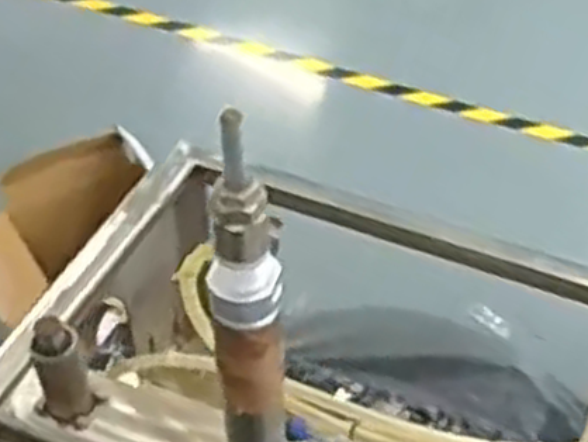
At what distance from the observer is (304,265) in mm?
1797

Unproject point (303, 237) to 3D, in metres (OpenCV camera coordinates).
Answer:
(0.017, 0.029, 1.804)

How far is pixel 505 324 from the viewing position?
1.883m

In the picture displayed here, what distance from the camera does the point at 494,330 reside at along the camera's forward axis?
1.877m

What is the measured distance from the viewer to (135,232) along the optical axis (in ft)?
2.434

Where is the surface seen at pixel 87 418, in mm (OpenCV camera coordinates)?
(-127, 122, 641)

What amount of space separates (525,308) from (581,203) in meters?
0.469

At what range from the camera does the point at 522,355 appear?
187.4cm

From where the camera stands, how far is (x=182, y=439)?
2.042 feet

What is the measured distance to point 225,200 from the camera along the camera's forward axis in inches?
17.54

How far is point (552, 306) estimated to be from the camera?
6.116 feet

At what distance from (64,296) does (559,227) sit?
173.7 centimetres

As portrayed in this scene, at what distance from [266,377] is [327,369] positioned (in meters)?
0.405

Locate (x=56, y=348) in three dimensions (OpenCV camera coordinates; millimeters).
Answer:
(-135, 73, 600)

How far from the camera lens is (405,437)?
1.879 ft
